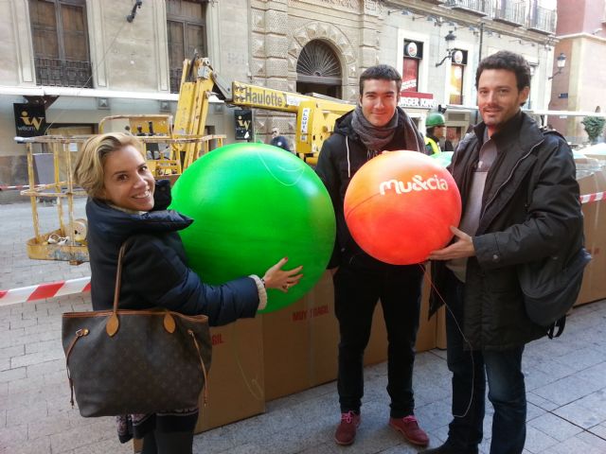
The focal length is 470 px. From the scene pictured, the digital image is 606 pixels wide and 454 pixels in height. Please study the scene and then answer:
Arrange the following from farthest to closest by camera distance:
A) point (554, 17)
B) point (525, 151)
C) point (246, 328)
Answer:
1. point (554, 17)
2. point (246, 328)
3. point (525, 151)

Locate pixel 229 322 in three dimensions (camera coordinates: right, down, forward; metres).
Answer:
(-0.26, 0.34, 1.68)

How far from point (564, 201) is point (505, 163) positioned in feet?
0.88

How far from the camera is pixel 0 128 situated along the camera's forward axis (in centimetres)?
1102

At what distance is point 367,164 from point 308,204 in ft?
1.06

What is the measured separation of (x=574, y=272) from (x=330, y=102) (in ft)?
24.8

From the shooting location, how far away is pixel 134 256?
1.47 meters

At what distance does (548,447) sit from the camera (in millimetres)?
2516

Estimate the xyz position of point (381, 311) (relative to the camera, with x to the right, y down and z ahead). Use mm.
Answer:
(562, 609, 3350)

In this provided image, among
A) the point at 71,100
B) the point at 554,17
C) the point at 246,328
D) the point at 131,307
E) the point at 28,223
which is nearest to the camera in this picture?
the point at 131,307

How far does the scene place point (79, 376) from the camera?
1522 millimetres

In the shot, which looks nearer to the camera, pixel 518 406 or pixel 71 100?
pixel 518 406

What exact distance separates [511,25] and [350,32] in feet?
33.0

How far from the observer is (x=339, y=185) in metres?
2.45

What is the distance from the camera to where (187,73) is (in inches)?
272

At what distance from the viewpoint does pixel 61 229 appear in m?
5.79

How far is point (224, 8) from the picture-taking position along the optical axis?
13.7m

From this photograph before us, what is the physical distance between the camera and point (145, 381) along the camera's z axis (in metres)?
1.52

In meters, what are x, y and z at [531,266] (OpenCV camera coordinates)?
(0.91, 0.16, 1.85)

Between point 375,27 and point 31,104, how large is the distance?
11.6 meters

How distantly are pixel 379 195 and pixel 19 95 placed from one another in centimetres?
1181

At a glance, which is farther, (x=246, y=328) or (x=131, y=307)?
(x=246, y=328)

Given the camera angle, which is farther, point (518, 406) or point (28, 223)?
point (28, 223)
